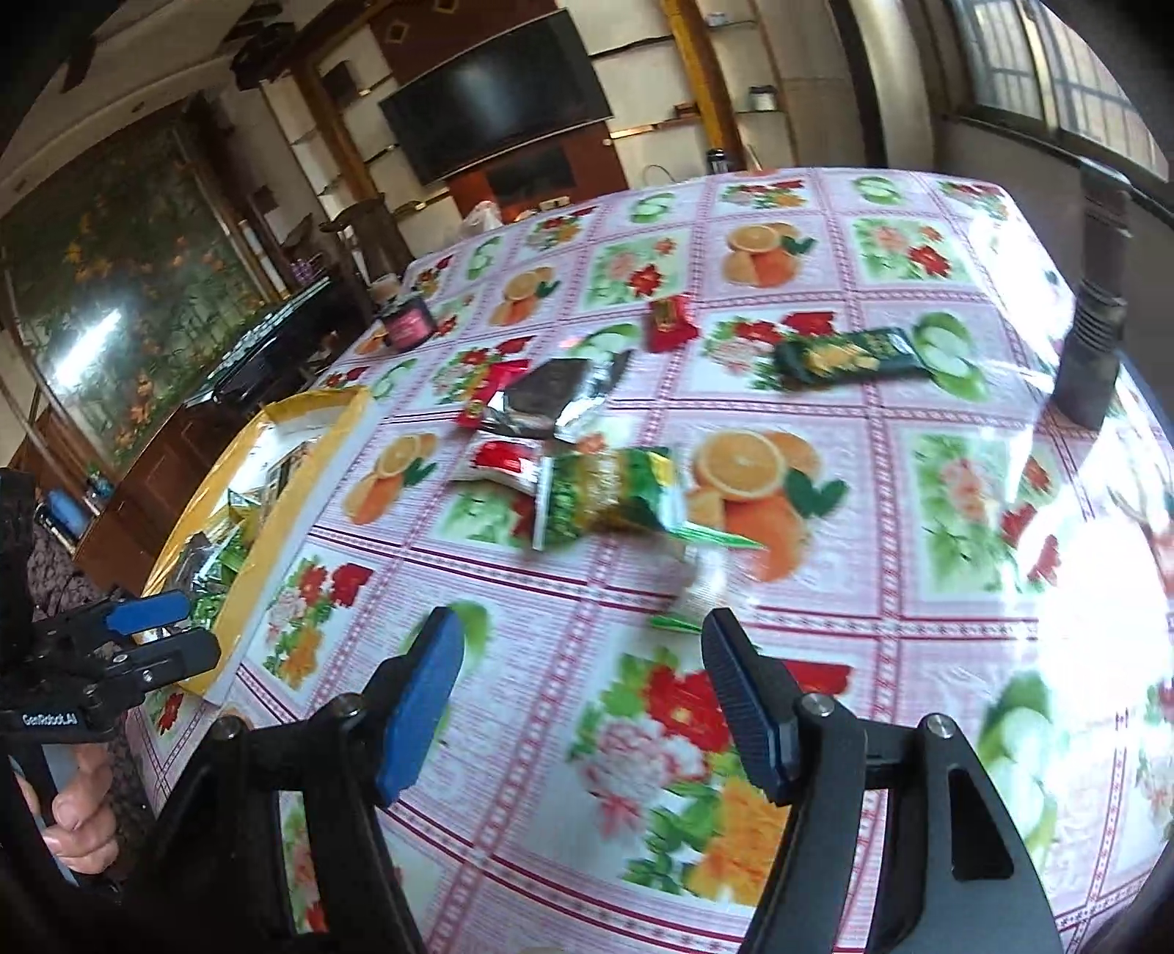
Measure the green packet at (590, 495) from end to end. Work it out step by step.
True size ≈ 6.6 cm
Endpoints: (537, 504), (679, 482)
Size in the image = √((679 − 537)² + (504 − 482)²) = 144 px
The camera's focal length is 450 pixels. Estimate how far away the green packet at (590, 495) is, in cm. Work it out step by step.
Distance from the camera = focal length × true size / size in the image = 450 × 6.6 / 144 = 20.6 cm
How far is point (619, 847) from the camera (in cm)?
11.6
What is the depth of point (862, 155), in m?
1.251
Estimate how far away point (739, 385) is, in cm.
24.5
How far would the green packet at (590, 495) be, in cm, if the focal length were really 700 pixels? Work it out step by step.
Distance from the camera = focal length × true size / size in the image = 700 × 6.6 / 144 = 32.1 cm
